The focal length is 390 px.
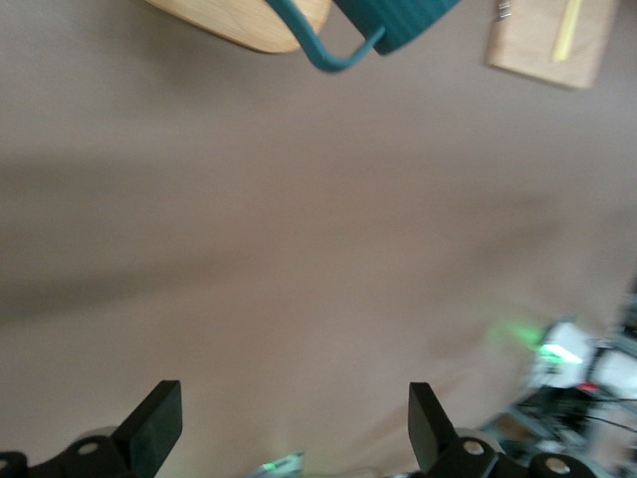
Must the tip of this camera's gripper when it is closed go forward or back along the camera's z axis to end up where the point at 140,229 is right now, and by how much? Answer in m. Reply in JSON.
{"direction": "forward", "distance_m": 0.211}

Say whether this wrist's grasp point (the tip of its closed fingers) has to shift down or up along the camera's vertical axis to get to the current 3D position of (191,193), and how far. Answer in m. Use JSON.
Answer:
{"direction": "up", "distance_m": 0.113}

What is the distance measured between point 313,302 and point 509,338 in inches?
27.80

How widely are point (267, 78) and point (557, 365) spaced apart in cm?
117.5

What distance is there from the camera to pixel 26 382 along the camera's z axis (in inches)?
14.19

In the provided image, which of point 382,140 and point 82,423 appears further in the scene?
point 382,140

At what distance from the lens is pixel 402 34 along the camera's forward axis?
0.22m

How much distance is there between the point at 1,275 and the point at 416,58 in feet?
1.67

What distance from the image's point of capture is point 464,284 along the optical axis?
2.531ft

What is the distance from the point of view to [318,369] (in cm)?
59.8

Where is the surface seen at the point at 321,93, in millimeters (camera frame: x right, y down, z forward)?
(0, -171, 439)

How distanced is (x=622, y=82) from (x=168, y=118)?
1.02 metres

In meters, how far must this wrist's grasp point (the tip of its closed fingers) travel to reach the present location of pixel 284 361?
0.40

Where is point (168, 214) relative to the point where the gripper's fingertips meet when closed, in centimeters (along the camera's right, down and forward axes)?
(-14.3, -9.1, 22.1)

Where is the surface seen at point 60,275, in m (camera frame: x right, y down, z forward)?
(-0.237, 0.029, 0.347)

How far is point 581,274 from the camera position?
117.4 centimetres

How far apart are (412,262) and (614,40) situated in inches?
25.81

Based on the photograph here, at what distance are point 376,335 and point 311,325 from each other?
154mm

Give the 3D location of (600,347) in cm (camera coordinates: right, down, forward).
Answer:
(79.3, 29.5, 108.6)

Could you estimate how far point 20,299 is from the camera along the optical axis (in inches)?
13.19

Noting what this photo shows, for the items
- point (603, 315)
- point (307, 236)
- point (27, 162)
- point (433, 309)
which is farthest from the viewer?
point (603, 315)

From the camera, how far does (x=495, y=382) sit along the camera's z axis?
1.06 m

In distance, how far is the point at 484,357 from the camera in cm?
95.2

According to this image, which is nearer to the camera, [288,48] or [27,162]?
[27,162]

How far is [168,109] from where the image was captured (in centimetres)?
35.3

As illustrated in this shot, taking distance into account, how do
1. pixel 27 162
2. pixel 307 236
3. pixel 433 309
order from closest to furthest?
1. pixel 27 162
2. pixel 307 236
3. pixel 433 309

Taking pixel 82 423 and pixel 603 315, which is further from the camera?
pixel 603 315
